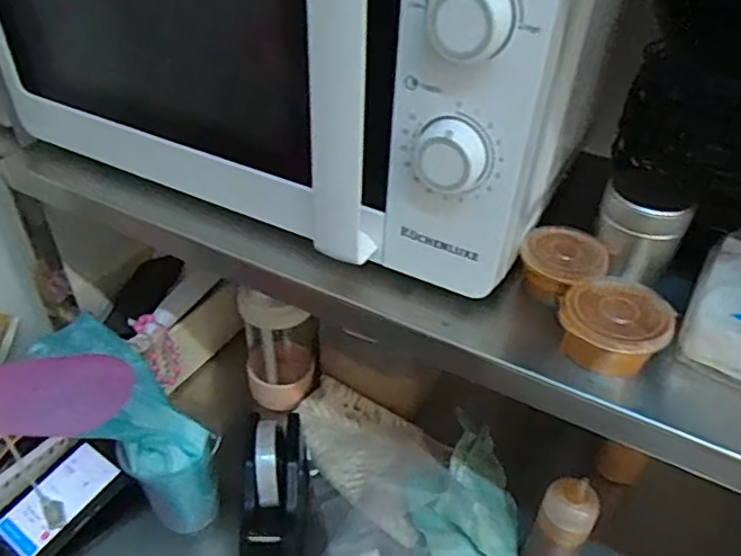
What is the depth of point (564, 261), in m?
0.430
